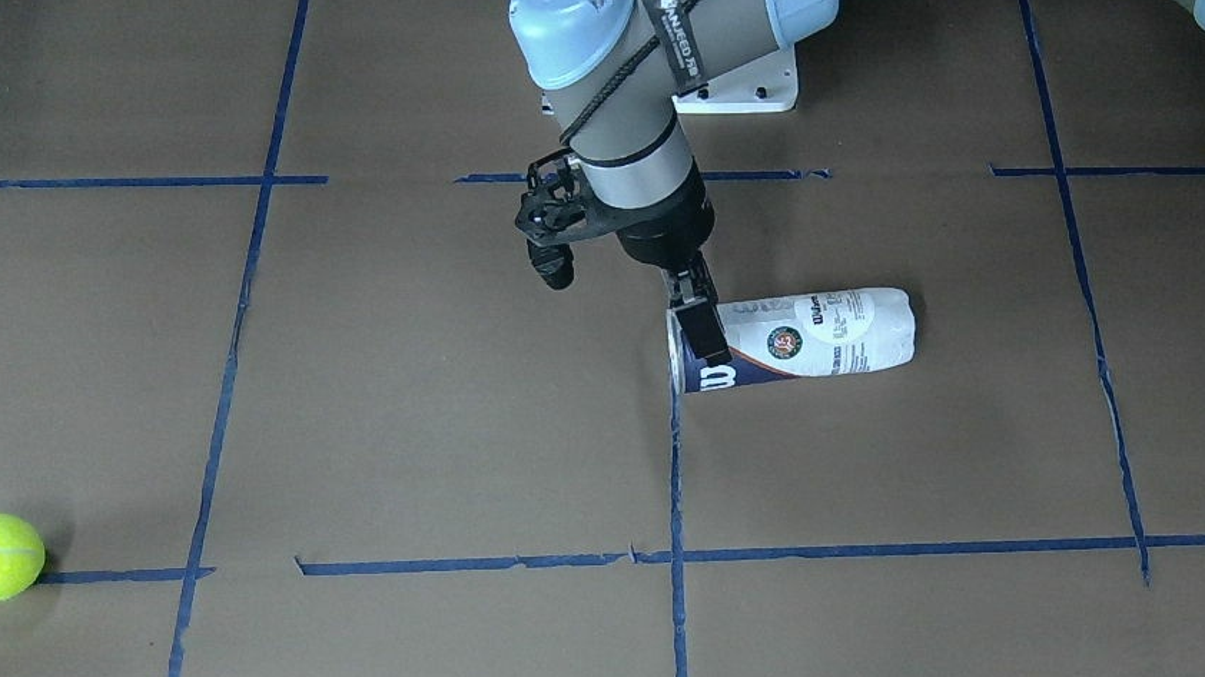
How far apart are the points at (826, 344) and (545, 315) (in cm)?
26.7
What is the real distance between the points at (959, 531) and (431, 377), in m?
0.49
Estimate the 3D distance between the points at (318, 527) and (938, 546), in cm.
52.4
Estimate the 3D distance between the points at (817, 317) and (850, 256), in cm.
14.0
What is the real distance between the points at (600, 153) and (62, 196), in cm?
64.5
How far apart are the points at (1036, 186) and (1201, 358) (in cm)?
23.8
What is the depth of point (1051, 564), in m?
0.85
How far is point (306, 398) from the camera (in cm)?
87.9
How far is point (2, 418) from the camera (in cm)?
85.5
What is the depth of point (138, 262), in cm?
92.5
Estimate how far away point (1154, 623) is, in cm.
82.9
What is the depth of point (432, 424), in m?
0.88
